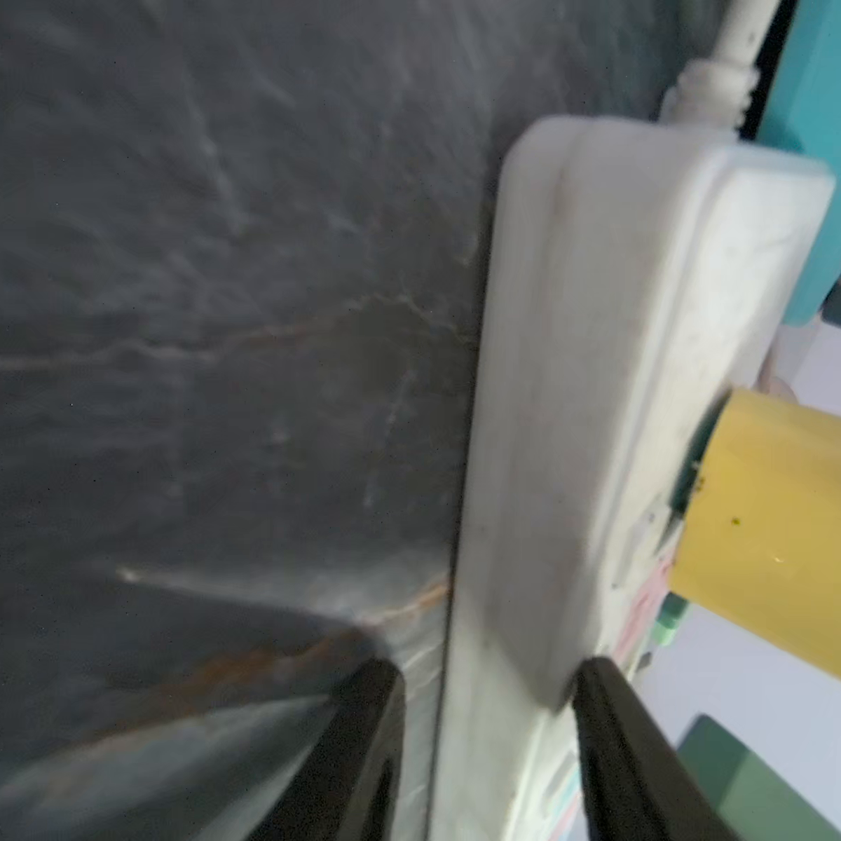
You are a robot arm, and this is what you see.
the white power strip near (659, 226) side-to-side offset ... 0.020 meters to the right.
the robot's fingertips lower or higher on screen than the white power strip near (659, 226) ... Lower.
